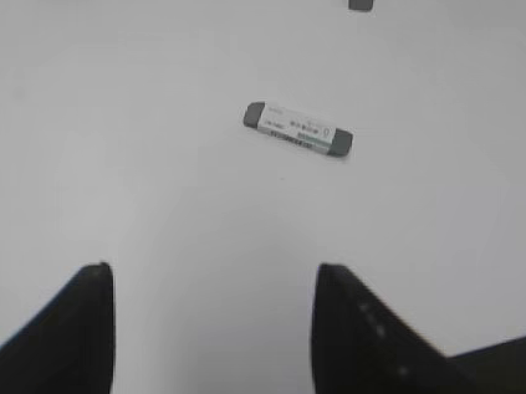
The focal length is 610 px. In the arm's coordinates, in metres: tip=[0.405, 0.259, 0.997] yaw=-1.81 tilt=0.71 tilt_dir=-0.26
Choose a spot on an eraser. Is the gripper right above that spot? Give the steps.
Eraser: at (297, 129)
Going straight down, the gripper lands at: (197, 351)
Gap right in the image ≈ 0.058 m
Gap up in the image ≈ 0.124 m
Image right, in the arm's axes = (cos(yaw), sin(yaw)) = (cos(-1.81), sin(-1.81)) = (-0.237, -0.972)
Image up, in the arm's axes = (-sin(yaw), cos(yaw)) = (0.972, -0.237)
Move = gap right × image right + gap up × image up = 0.058 × (-0.237, -0.972) + 0.124 × (0.972, -0.237) = (0.107, -0.086) m
Goal = tip + move = (0.405, 0.259) + (0.107, -0.086) = (0.512, 0.173) m
Length of the move = √(0.107² + (-0.086)²) = 0.137 m
Lined up (within 0.02 m)? 0.137 ≥ 0.02, so no
